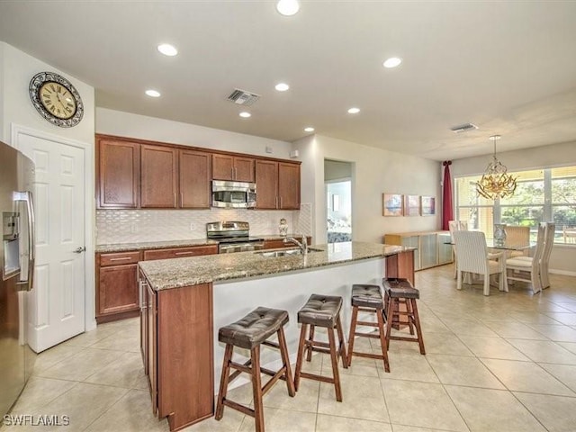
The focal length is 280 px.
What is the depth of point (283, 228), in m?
5.31
